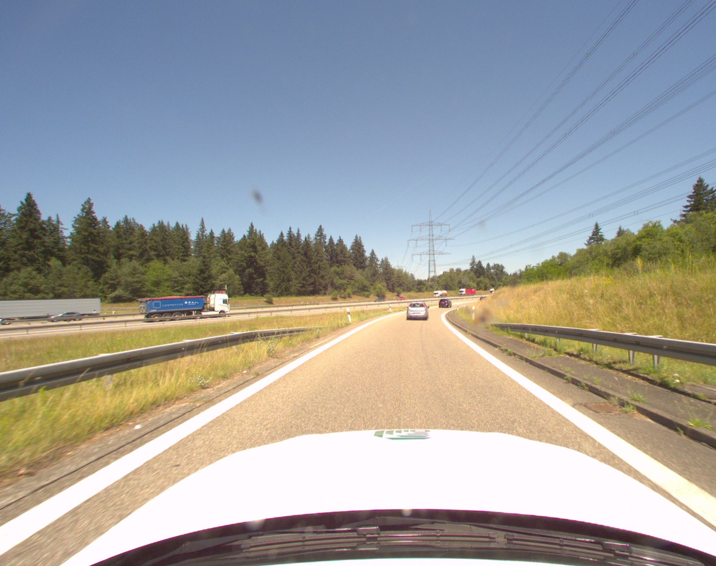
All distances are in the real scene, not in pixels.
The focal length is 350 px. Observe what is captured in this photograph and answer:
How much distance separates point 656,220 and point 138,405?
86.9 meters

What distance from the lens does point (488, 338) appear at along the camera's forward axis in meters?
12.7

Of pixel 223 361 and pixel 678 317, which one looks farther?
pixel 678 317

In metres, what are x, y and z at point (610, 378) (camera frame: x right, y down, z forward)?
(4.52, 1.68, 5.66)

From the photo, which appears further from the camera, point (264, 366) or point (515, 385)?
point (264, 366)

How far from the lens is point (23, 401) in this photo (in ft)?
15.3

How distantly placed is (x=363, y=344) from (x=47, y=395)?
345 inches

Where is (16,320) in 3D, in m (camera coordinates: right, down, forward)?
(-53.93, 6.18, 62.18)

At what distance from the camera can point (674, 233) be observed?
2343 inches

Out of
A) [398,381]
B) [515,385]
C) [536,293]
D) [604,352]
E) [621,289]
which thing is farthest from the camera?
[536,293]

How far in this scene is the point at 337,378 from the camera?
696 cm

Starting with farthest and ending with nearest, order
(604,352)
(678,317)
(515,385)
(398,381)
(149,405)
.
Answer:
(678,317) > (604,352) > (398,381) > (515,385) > (149,405)

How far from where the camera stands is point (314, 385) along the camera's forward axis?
6.46 m

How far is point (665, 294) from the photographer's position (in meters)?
10.6

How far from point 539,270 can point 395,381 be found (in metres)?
48.7

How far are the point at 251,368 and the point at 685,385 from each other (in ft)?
27.0

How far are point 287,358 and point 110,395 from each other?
4716mm

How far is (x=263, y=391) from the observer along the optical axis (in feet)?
19.8

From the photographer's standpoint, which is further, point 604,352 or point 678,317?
point 678,317

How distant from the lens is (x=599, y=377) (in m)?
5.77

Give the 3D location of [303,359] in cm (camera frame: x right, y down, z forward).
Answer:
(-137, 201, 932)

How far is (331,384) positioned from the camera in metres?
6.47

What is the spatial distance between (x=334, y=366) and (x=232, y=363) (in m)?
2.21
